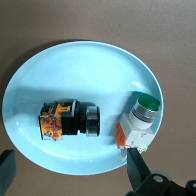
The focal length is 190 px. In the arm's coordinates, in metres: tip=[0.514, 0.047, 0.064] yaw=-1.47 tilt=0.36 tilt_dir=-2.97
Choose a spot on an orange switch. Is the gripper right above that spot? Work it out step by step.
Orange switch: at (69, 121)
Spot straight below the gripper: (73, 121)
Error right in the image ≈ -0.004 m
Error up in the image ≈ 0.000 m
Image right, in the arm's axes = (cos(yaw), sin(yaw)) = (cos(-1.47), sin(-1.47)) = (0.101, -0.995)
Image up, in the arm's axes = (-sin(yaw), cos(yaw)) = (0.995, 0.101)
Move = error right · image right + error up · image up = -0.004 · (0.101, -0.995) + 0.000 · (0.995, 0.101) = (0.000, 0.004) m
Target = tip + move = (0.514, 0.047) + (0.000, 0.004) = (0.514, 0.051) m
Distance to move = √(0.000² + 0.004²) = 0.004 m
Lined up (within 0.02 m)? 0.004 < 0.02, so yes
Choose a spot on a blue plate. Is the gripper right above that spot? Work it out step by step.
Blue plate: at (73, 69)
Spot straight below the gripper: (73, 121)
Error right in the image ≈ 0.001 m
Error up in the image ≈ 0.047 m
Image right, in the arm's axes = (cos(yaw), sin(yaw)) = (cos(-1.47), sin(-1.47)) = (0.101, -0.995)
Image up, in the arm's axes = (-sin(yaw), cos(yaw)) = (0.995, 0.101)
Move = error right · image right + error up · image up = 0.001 · (0.101, -0.995) + 0.047 · (0.995, 0.101) = (0.047, 0.004) m
Target = tip + move = (0.514, 0.047) + (0.047, 0.004) = (0.561, 0.051) m
Distance to move = √(0.047² + 0.004²) = 0.047 m
Lined up (within 0.02 m)? 0.047 ≥ 0.02, so no
